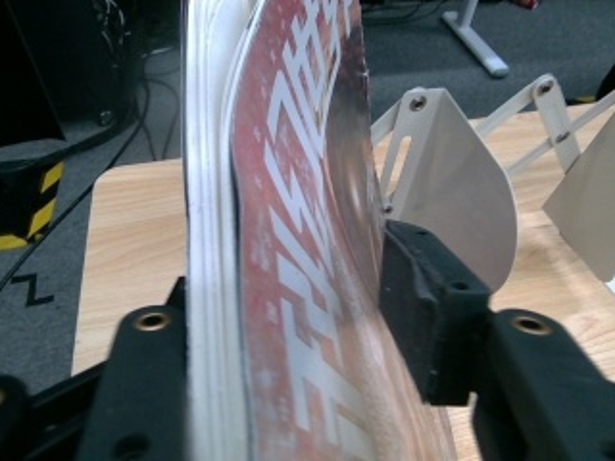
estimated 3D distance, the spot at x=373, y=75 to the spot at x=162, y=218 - 141 centimeters.
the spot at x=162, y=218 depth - 37 centimeters.
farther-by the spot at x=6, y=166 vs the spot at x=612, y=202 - 91 centimeters.
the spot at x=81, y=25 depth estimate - 115 centimeters.
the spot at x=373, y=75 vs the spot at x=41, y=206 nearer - The spot at x=41, y=206.
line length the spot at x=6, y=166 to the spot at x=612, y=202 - 147 centimeters.
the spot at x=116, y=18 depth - 140 centimeters.
